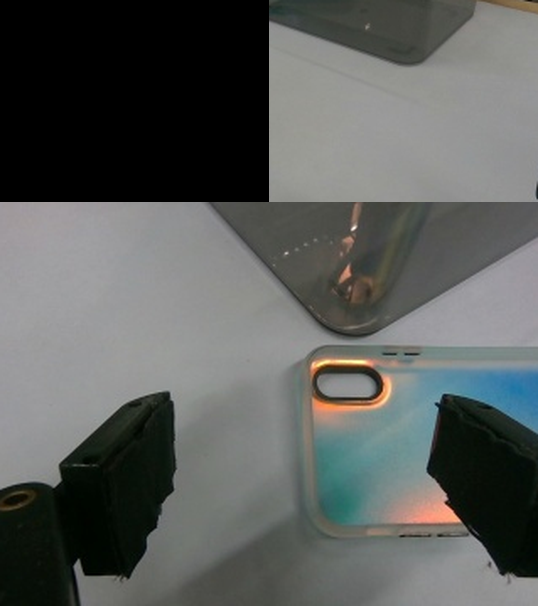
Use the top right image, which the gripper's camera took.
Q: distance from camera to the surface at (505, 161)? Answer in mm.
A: 210 millimetres.
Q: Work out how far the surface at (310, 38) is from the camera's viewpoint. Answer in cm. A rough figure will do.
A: 33 centimetres.
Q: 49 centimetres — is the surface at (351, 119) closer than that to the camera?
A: Yes.
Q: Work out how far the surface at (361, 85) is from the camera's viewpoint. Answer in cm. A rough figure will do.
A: 27 centimetres.
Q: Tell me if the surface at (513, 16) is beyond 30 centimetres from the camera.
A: Yes.
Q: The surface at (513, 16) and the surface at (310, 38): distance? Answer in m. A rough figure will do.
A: 0.24 metres.
